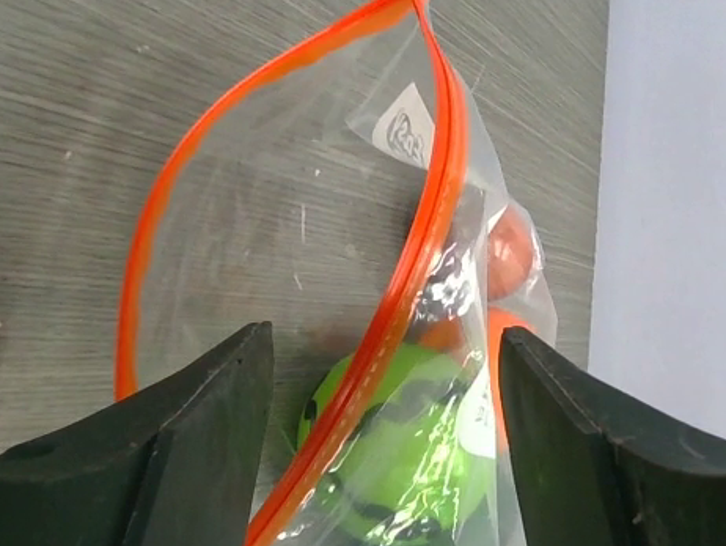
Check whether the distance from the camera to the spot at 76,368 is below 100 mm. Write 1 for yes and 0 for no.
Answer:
0
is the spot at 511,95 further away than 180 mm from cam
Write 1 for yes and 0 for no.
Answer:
1
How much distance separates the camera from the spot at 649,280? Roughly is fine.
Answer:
596 mm
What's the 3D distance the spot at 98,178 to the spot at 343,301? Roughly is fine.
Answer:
131 mm
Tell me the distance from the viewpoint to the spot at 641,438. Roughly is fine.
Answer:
78 mm
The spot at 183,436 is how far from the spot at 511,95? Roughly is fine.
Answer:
400 mm
